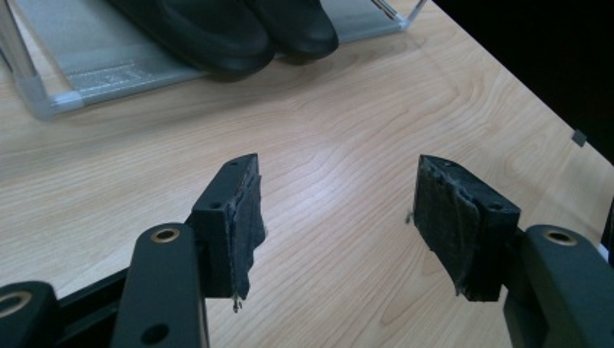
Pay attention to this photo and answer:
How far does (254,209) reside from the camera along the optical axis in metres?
0.098

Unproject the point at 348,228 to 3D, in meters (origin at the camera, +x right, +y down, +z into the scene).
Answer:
(0.033, 0.042, 0.241)

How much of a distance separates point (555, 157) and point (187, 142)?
0.499 m

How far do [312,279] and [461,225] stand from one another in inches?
5.61

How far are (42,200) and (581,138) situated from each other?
0.707 meters

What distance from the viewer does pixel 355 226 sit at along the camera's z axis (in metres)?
0.244

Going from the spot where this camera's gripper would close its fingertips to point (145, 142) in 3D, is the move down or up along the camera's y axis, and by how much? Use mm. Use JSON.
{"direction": "up", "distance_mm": 28}

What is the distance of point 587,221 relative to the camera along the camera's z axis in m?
0.386

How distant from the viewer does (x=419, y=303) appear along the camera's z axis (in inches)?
8.99

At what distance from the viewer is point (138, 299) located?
0.052m

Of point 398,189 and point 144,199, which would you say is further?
point 398,189

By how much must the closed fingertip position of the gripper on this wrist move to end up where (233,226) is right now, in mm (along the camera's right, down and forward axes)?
(-28, 6, -37)

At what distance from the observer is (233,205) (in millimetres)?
77

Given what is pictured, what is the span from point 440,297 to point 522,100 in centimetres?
43.9

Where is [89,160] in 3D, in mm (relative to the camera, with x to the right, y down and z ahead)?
(-135, -8, 194)

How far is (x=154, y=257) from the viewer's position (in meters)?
0.061

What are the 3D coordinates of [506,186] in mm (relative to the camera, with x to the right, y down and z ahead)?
(231, 15, 358)

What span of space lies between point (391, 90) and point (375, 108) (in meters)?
0.050

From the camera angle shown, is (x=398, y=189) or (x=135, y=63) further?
(x=398, y=189)

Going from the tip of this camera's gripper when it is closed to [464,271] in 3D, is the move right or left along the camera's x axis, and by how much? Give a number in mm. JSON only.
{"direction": "right", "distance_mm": 30}

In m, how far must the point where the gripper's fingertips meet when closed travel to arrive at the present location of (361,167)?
0.176

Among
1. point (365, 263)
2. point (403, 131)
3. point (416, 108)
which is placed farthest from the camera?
point (416, 108)

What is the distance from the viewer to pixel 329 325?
195 millimetres

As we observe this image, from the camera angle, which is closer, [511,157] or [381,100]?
[381,100]

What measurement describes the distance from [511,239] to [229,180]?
71mm

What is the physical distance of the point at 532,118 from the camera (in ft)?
1.626

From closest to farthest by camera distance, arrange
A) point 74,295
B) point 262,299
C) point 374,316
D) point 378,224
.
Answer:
point 74,295 → point 262,299 → point 374,316 → point 378,224
